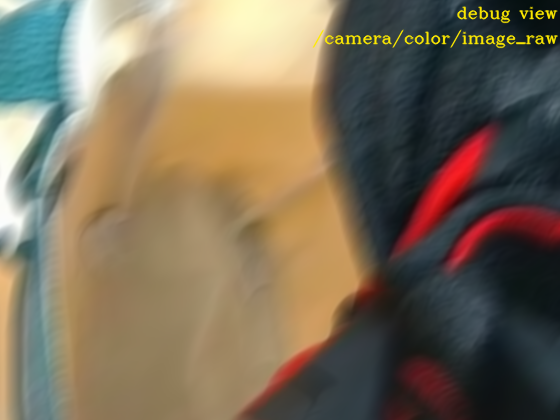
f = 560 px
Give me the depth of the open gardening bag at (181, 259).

24.8cm.

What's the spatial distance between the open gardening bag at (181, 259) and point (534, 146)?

17.8cm.

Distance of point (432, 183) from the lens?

9.8cm.

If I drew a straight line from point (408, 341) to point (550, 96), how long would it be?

5.5cm.

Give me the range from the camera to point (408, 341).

8.7cm.

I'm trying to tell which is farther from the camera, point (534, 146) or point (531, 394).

Point (534, 146).

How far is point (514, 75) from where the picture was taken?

9.9cm.

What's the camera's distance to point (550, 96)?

10.1cm.

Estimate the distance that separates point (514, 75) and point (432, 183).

2.6cm.

